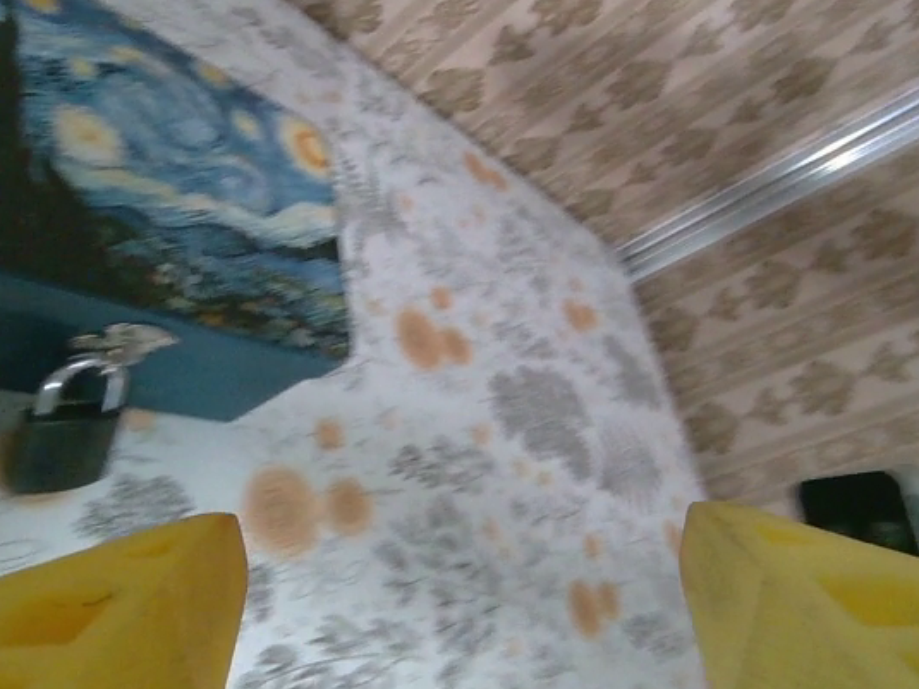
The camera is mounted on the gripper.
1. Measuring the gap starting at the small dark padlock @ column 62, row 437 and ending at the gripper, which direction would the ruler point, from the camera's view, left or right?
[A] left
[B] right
B
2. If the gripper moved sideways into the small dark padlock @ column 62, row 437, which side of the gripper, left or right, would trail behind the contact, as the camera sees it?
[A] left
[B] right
B
